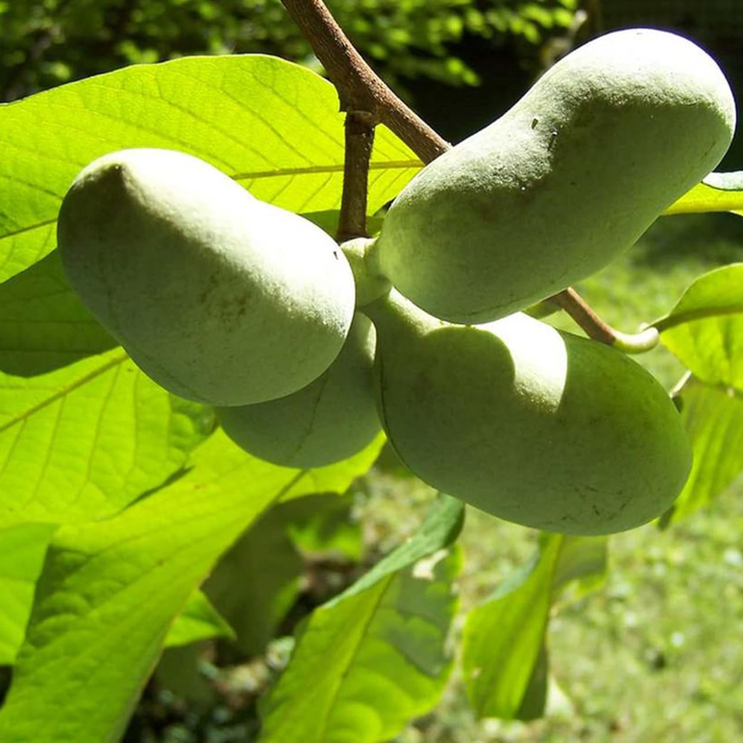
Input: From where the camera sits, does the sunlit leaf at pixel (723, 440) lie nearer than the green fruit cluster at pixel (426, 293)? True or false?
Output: False.
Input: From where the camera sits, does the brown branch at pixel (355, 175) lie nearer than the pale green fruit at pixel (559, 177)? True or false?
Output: False.
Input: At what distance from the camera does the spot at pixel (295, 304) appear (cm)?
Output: Roughly 38.6 cm.
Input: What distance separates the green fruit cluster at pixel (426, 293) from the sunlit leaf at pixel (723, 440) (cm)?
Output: Roughly 28.2 cm.
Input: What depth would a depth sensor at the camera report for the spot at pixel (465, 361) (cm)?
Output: Roughly 43.5 cm.
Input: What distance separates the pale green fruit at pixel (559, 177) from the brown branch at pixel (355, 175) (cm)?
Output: Roughly 7.6 cm.
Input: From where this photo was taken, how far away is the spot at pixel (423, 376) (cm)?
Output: Roughly 43.5 cm.
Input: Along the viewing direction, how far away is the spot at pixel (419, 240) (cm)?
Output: Roughly 40.1 cm.
